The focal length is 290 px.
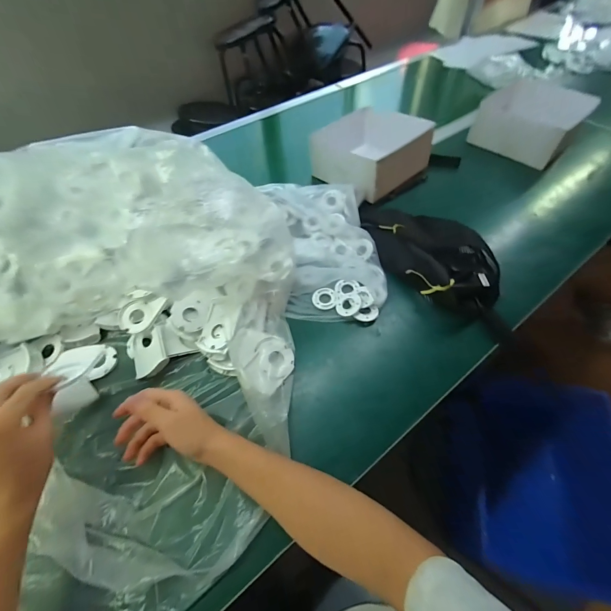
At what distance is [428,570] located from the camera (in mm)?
253

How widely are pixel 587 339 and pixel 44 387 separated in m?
1.503

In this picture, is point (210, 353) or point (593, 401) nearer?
point (210, 353)

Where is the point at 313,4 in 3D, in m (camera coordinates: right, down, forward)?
(0.044, -1.581, 1.546)

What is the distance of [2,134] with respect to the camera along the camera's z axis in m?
1.590

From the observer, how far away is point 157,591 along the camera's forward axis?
0.994 feet

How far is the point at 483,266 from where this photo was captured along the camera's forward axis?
0.506 meters

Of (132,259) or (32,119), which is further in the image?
(32,119)

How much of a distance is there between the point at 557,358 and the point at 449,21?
176.4 centimetres

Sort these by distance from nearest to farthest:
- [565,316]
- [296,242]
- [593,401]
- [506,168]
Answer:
[296,242] → [506,168] → [593,401] → [565,316]

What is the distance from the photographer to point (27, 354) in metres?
0.433

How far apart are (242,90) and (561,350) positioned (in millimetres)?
1983

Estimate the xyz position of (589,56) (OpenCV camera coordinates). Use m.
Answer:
(1.033, -0.903, 1.069)

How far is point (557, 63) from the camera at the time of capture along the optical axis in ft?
3.666

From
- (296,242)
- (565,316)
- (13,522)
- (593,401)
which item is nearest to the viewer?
(13,522)

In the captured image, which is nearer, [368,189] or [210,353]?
[210,353]

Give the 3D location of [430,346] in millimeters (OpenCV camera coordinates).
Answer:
(197, 64, 465)

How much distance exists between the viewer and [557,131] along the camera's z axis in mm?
658

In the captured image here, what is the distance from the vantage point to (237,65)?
60.09 inches

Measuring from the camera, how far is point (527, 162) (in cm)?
74.8

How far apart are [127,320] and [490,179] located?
94.6 cm

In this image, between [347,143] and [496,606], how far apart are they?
93.0cm

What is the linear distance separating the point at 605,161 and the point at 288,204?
2.927 feet
